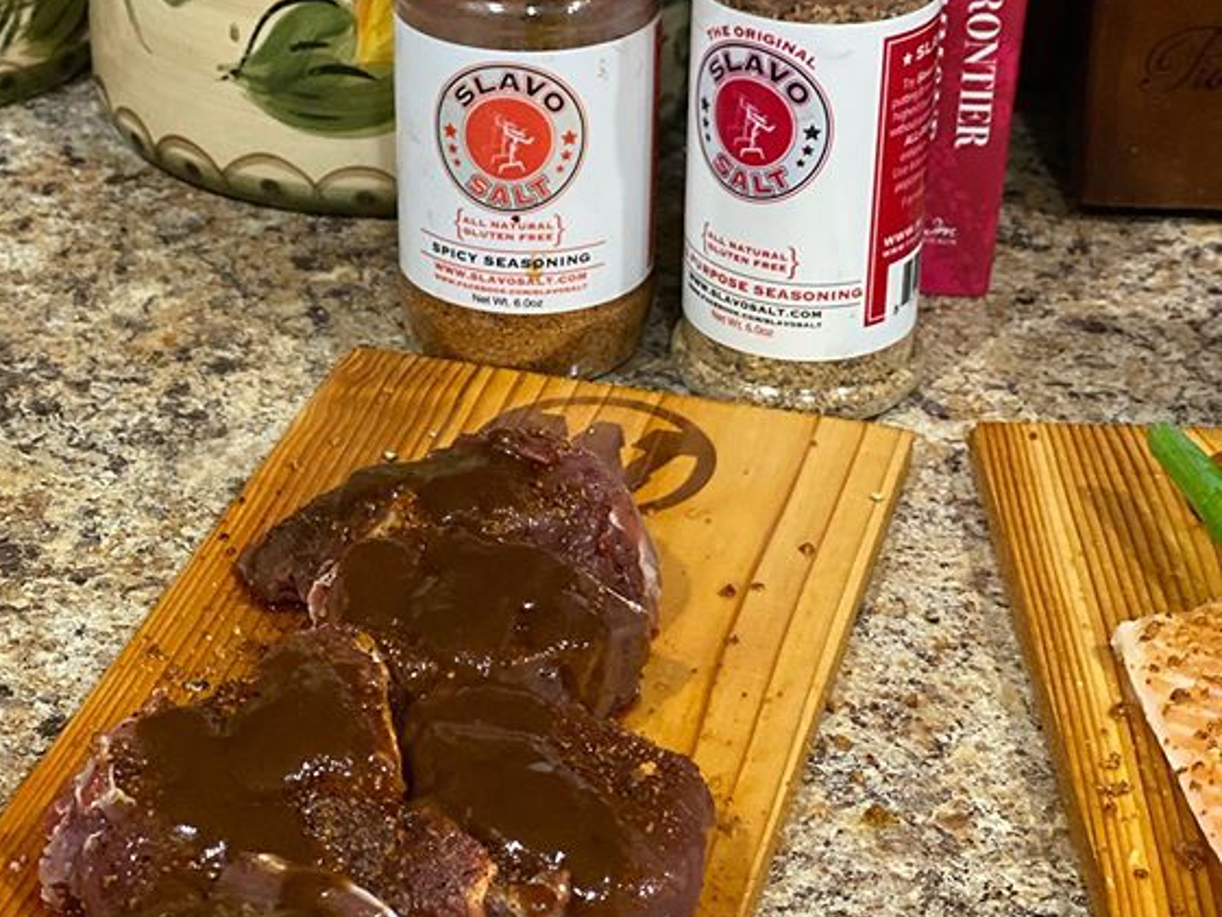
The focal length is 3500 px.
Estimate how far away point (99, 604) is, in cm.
73.2
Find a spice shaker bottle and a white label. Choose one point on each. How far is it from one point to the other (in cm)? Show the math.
Spice shaker bottle: pixel (813, 72), depth ~ 73.4 cm
White label: pixel (807, 181), depth ~ 74.8 cm
Gap across the image ~ 2.2 cm
Depth gap = 74.8 - 73.4 = 1.4 cm
Total distance = sqrt(gap across the image**2 + depth gap**2) = sqrt(2.2**2 + 1.4**2) = 2.6 cm
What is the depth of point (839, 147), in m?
0.742
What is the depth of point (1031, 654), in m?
0.712
